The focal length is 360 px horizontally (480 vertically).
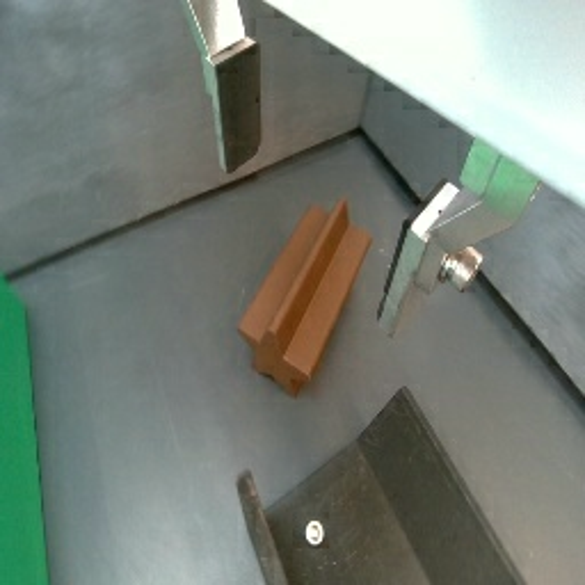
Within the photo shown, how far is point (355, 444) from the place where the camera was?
0.734ft

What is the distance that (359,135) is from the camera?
0.376 metres

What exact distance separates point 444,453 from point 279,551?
3.87 inches

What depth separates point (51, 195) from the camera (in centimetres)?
28.1

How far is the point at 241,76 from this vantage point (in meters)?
0.137

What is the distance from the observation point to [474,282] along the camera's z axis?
29.4 cm

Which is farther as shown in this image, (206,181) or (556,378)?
(206,181)

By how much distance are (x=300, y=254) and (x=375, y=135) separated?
0.537 ft

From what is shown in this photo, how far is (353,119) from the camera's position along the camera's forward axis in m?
0.367

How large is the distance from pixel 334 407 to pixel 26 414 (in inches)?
7.73

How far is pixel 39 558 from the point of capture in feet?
0.620

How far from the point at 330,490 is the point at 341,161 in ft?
0.787

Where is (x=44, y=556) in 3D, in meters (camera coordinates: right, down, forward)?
(-0.131, 0.107, 0.193)

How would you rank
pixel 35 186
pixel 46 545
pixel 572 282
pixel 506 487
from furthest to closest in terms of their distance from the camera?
pixel 35 186 → pixel 572 282 → pixel 506 487 → pixel 46 545

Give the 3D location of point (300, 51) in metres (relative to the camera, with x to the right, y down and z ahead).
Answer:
(0.014, -0.173, 0.337)

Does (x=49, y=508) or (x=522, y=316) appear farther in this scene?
(x=522, y=316)

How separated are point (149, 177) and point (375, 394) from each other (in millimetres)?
226

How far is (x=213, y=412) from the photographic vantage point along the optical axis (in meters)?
0.237

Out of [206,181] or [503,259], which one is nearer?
[503,259]

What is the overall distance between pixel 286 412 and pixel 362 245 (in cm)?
10.5

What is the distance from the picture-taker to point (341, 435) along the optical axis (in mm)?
233

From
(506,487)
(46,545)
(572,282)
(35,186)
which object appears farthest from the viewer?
(35,186)

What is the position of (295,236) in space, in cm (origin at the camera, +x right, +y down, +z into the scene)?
(0.8, -3.2, 26.4)
